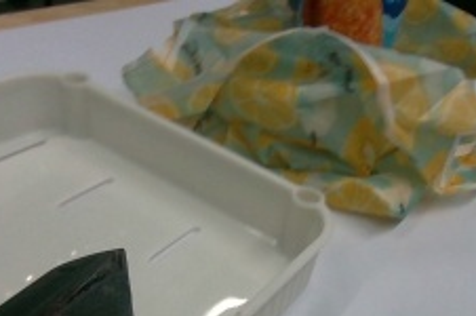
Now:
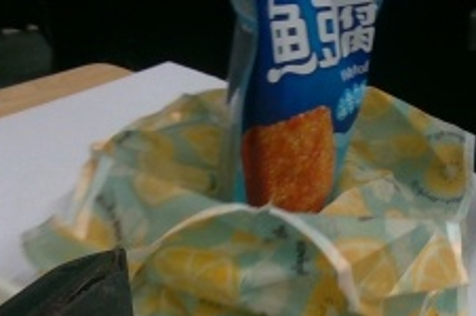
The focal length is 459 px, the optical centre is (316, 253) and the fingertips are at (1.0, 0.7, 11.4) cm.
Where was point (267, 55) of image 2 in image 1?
out of view
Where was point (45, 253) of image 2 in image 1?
[140, 80]
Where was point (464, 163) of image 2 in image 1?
out of view
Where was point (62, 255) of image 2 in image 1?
[154, 81]
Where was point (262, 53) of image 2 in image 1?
out of view
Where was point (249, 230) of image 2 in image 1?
[307, 56]
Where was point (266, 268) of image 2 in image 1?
[319, 86]
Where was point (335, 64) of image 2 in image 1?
out of view
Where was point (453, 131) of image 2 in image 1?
out of view
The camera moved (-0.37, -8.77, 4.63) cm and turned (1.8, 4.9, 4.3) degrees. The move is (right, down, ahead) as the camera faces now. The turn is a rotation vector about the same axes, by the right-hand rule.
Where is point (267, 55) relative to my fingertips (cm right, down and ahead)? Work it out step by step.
In image 1: out of view, so can't triangulate
Depth by eye ≈ 21.9 cm
Right of the camera = (x − centre x) × depth / focal length = (267 − 316) × 21.9 / 459 = -2.3 cm
Down from the camera = (y − centre y) × depth / focal length = (55 − 253) × 21.9 / 459 = -9.4 cm
Offset = (right, down, depth) − fingertips = (-2.3, -9.4, 21.9) − (1.0, 0.7, 11.4) = (-3.3, -10.1, 10.5) cm
Between the fingers? no
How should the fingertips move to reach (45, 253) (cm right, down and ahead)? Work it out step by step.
In image 1: (140, 80)
Lens distortion: small
Corrected for the turn = (140, 80) rotated by (-1.8, -4.9, -4.3) degrees = (83, 105)
Disparity in y = 105 − 253 = -148 px
Pixels from centre = 105 − 253 = -148 px
Depth = (focal length × move down − pixels from centre × move ahead) / disparity = (459 × (-8.77) − (-148) × 4.63) / (-148) = (-4025.43 − (-685.24)) / (-148) = -3340.19 / (-148) = 22.6 cm
Right of the camera ≈ -13.5 cm
Down from the camera ≈ 0.0 cm
Offset = (right, down, depth) − fingertips = (-13.5, 0.0, 22.6) − (1.0, 0.7, 11.4) = (-14.5, -0.7, 11.2) cm
Between the fingers? no
